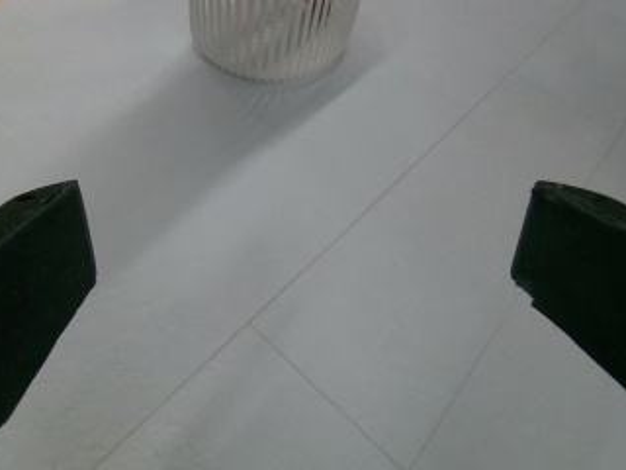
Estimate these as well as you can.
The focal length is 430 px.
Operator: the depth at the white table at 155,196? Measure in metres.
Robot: Approximately 0.229 m.
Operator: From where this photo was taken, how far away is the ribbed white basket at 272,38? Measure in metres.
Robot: Approximately 0.264 m.
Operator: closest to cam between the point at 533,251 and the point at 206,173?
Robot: The point at 533,251.
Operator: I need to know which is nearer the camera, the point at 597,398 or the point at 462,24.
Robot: The point at 597,398.
